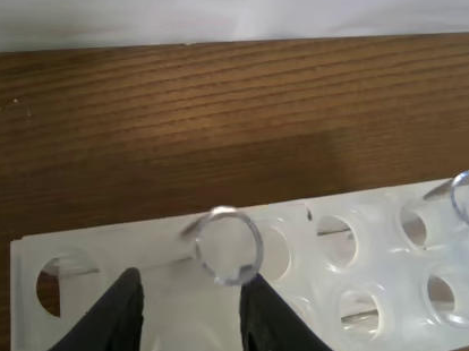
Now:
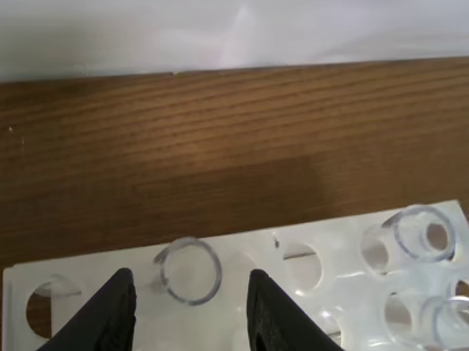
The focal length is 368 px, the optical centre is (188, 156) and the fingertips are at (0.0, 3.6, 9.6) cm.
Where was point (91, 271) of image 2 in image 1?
[108, 243]
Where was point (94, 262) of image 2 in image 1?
[112, 234]
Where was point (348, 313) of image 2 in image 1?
[387, 291]
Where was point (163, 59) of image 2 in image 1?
[175, 29]
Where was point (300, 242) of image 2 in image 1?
[334, 216]
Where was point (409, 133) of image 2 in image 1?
[431, 109]
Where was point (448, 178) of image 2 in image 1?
out of view
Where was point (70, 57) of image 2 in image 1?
[77, 25]
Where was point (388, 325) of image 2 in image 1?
[431, 303]
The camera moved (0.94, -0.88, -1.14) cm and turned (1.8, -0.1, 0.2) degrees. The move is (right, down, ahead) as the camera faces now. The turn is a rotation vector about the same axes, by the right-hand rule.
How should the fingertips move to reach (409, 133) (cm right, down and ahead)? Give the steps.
In image 1: (431, 109)
Lens distortion: small
With the camera's turn undone = (431, 109) rotated by (-1.8, 0.1, -0.2) degrees = (431, 120)
Shift in x = 431 - 409 = 22 px
Pixels from centre = 431 - 188 = 243 px
Depth = (focal length * move right - pixels from centre * move ahead) / shift = (368 * 0.94 - 243 * (-1.14)) / 22 = (345.92 - (-277.02)) / 22 = 622.94 / 22 = 28.3 cm
Right of the camera: about 17.2 cm
Down from the camera: about -1.8 cm
From the fingertips = (right, down, depth) - fingertips = (17.2, -1.8, 28.3) - (0.0, 3.6, 9.6) = (17.2, -5.4, 18.7) cm
Is that point where the fingertips would close? no
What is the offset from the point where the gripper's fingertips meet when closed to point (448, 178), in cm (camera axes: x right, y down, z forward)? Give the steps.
In image 1: out of view, so can't triangulate
Estimated depth: about 26.9 cm
Right of the camera: about 19.2 cm
Down from the camera: about 1.6 cm
From the fingertips = (right, down, depth) - fingertips = (19.2, 1.6, 26.9) - (0.0, 3.6, 9.6) = (19.2, -2.0, 17.3) cm
Is that point where the fingertips would close? no
